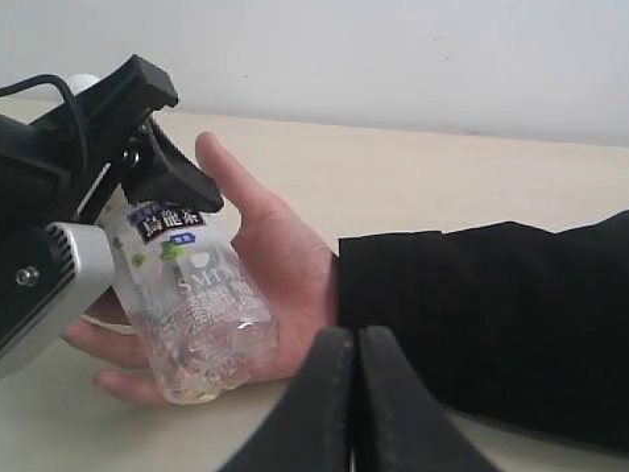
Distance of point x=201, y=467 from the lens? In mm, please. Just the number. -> 341
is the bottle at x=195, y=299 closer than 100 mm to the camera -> No
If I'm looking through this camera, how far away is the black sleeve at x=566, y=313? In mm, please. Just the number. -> 316
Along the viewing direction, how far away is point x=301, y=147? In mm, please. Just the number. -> 637
